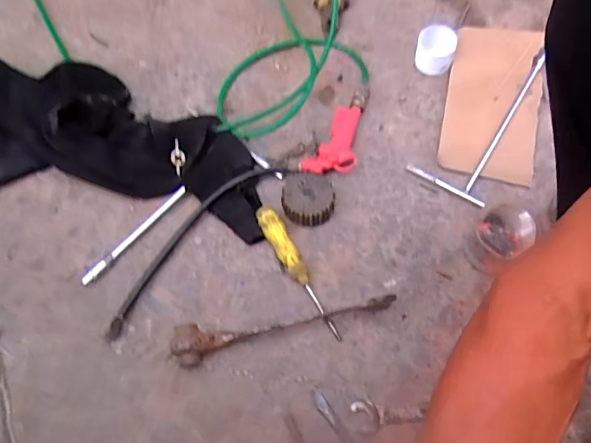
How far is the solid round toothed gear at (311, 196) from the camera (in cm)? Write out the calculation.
Opposite edges: (308, 172), (308, 227)
Actual size across the line of sight ≈ 7.5 cm
Apparent size = 227 - 172 = 55 px
Focal length ≈ 450 px
Distance = focal length · actual size / apparent size = 450 · 7.5 / 55 = 61.4 cm
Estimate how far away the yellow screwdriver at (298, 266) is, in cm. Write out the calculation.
Opposite edges: (268, 206), (337, 340)
Actual size across the line of sight ≈ 19.6 cm
Apparent size = √((337 - 268)² + (340 - 206)²) = 151 px
Distance = focal length · actual size / apparent size = 450 · 19.6 / 151 = 58.4 cm
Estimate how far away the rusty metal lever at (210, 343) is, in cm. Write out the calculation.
Opposite edges: (175, 360), (396, 294)
Actual size across the line of sight ≈ 28.8 cm
Apparent size = √((396 - 175)² + (360 - 294)²) = 231 px
Distance = focal length · actual size / apparent size = 450 · 28.8 / 231 = 56.1 cm
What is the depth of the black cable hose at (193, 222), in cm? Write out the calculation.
Opposite edges: (105, 339), (293, 167)
Actual size across the line of sight ≈ 34.5 cm
Apparent size = √((293 - 105)² + (339 - 167)²) = 255 px
Distance = focal length · actual size / apparent size = 450 · 34.5 / 255 = 60.9 cm
